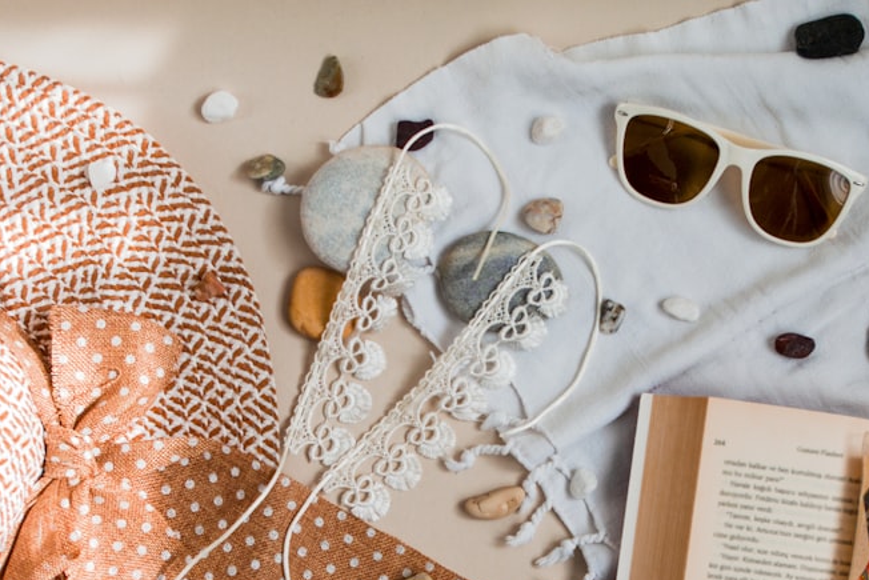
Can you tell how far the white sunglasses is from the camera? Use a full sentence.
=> Measured from the camera, the white sunglasses is 31.9 in away.
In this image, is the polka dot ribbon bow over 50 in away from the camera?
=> No.
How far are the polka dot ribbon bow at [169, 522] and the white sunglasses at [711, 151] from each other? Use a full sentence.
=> The Euclidean distance from the polka dot ribbon bow at [169, 522] to the white sunglasses at [711, 151] measures 13.4 in.
